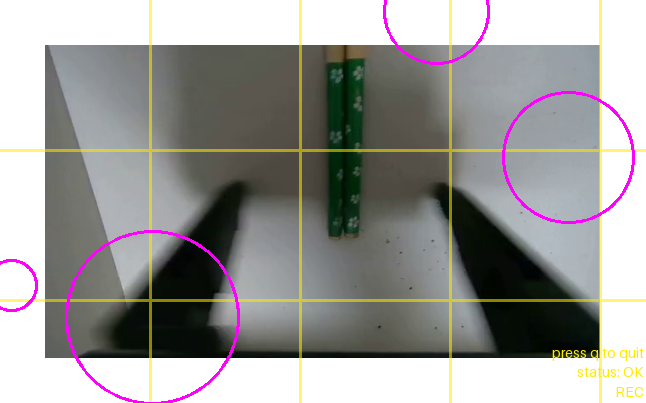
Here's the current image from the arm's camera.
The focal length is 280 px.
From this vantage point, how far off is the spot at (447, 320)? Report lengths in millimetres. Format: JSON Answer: {"answer_mm": 162}
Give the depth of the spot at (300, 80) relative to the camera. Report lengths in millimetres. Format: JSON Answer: {"answer_mm": 116}
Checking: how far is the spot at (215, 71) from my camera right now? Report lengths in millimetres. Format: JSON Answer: {"answer_mm": 116}
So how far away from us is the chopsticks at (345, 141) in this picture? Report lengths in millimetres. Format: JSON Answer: {"answer_mm": 123}
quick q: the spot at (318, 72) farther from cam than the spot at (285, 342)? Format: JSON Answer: {"answer": false}
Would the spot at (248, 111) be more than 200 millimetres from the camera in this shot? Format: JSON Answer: {"answer": false}
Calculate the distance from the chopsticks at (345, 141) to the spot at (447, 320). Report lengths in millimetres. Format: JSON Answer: {"answer_mm": 120}
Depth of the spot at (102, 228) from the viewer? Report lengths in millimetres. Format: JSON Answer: {"answer_mm": 146}
